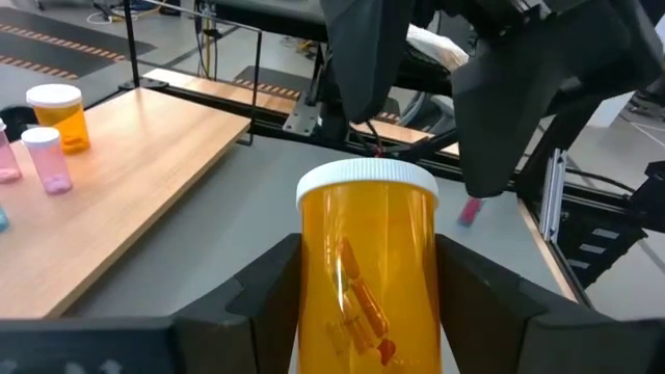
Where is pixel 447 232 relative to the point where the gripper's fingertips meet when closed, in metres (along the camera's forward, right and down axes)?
(0.368, 0.149, 0.041)

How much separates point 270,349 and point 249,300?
0.014m

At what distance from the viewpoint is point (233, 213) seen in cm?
42.2

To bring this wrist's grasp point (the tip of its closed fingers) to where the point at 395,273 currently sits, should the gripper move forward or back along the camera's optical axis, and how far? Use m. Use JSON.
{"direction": "back", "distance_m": 0.026}

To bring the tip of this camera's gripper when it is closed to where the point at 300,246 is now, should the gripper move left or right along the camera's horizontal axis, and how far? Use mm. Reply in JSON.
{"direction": "left", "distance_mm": 20}

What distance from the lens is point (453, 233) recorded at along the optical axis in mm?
481

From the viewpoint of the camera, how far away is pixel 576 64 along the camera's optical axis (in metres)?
0.119

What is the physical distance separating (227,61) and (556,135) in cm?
292.6

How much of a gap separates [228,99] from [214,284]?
409 mm

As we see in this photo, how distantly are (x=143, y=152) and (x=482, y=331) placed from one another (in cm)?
43.6

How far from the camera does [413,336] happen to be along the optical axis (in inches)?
3.16

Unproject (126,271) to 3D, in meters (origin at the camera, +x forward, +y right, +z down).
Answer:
(0.328, -0.205, 0.080)

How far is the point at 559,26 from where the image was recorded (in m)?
0.115

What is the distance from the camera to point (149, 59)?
276.8 cm

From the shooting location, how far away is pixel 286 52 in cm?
355.4

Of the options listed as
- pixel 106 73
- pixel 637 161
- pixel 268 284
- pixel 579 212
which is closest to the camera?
pixel 268 284

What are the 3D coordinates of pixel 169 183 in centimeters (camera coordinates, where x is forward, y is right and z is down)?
(37.5, -18.5, -0.7)

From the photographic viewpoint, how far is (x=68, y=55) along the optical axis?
8.209 ft

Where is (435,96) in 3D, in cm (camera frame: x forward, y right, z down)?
(153.0, 45.8, -42.8)

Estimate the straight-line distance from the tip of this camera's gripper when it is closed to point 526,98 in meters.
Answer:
0.072

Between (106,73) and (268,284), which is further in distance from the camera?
(106,73)

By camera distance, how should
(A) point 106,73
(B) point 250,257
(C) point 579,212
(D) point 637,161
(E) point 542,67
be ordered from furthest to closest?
(D) point 637,161 → (A) point 106,73 → (C) point 579,212 → (B) point 250,257 → (E) point 542,67

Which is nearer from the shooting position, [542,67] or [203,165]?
[542,67]

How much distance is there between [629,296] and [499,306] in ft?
7.019

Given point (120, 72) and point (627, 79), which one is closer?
point (627, 79)

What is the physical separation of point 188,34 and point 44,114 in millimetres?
3682

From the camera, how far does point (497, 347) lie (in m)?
0.067
